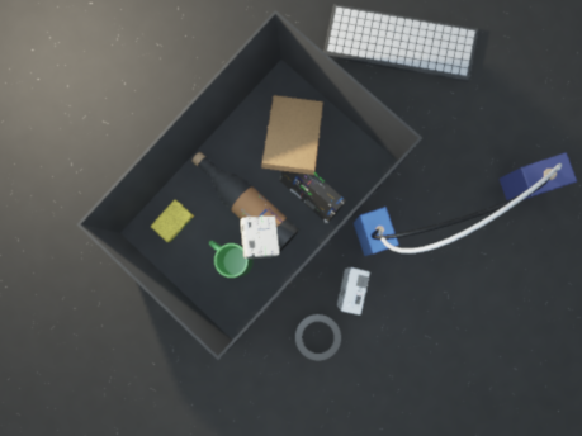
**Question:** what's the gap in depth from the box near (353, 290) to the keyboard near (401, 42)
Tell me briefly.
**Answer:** The keyboard near (401, 42) sits 8.5 in further back.

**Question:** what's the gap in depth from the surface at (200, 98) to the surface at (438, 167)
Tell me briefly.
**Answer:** The surface at (438, 167) sits 6.8 in further back.

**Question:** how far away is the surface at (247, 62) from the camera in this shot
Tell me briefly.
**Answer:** It's about 43.6 in away.

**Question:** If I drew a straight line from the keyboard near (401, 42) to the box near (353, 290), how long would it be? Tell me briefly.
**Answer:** About 24.9 in.

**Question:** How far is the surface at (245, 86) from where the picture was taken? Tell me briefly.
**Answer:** It's 47.1 in away.

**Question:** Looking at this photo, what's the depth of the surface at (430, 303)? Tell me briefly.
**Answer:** Depth: 46.4 in.

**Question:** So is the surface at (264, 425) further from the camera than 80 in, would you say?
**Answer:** No

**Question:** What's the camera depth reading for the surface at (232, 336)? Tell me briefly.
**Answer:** That's 46.6 in.

